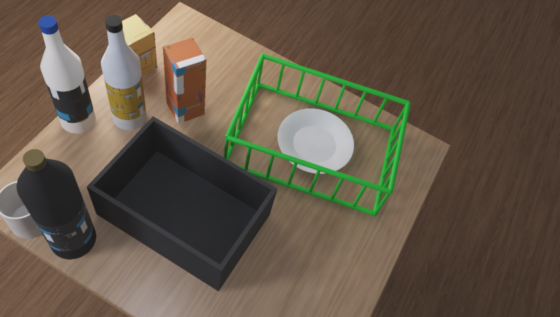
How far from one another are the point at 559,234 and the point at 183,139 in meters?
1.532

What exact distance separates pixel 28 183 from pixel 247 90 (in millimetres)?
506

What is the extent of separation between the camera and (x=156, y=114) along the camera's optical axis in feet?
4.017

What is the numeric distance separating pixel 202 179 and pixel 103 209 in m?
0.221

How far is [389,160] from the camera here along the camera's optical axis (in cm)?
125.2

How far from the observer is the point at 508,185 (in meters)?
2.007

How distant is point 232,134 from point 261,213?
224mm

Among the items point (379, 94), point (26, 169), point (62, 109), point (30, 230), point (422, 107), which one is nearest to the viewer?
point (26, 169)

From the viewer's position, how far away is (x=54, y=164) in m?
0.821

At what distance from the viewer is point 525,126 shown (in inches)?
85.74

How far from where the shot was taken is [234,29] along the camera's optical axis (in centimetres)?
222.7

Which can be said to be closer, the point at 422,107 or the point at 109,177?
the point at 109,177

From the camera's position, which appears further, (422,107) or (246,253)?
(422,107)

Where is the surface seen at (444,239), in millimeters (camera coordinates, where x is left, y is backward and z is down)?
(-582, -1846, 286)

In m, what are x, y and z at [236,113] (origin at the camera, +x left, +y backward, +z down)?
(0.094, -1.114, -0.095)

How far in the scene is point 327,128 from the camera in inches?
49.90

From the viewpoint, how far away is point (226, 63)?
133.6 cm

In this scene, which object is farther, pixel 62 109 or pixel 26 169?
pixel 62 109

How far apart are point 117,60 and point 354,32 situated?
1.506 meters

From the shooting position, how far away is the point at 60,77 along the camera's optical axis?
39.73 inches

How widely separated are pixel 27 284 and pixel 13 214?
62.1 centimetres

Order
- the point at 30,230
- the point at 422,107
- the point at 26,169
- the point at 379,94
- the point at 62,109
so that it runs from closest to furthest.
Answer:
the point at 26,169, the point at 30,230, the point at 62,109, the point at 379,94, the point at 422,107

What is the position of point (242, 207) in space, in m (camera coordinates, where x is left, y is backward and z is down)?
(0.082, -1.129, 0.105)
